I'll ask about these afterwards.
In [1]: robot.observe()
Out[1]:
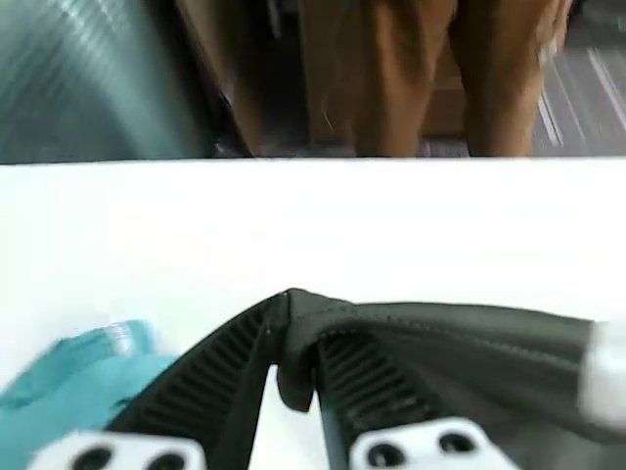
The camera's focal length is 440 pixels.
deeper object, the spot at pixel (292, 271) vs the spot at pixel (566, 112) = the spot at pixel (566, 112)
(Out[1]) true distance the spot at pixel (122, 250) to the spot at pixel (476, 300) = 30 centimeters
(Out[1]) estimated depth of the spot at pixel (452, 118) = 127 centimeters
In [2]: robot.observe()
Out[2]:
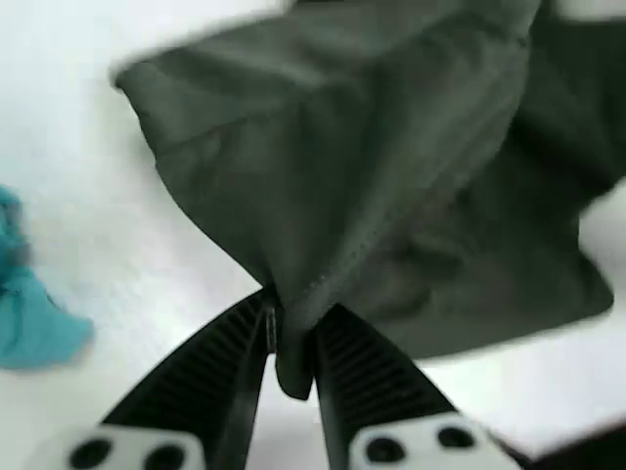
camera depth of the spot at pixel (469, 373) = 26 centimeters
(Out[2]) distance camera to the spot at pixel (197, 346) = 10 centimeters
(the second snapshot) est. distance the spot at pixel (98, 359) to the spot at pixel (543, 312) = 27 centimeters
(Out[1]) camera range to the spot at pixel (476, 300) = 35 centimeters
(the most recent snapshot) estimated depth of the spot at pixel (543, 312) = 24 centimeters
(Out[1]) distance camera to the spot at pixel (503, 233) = 38 centimeters
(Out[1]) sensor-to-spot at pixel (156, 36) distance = 100 centimeters
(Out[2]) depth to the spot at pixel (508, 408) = 27 centimeters
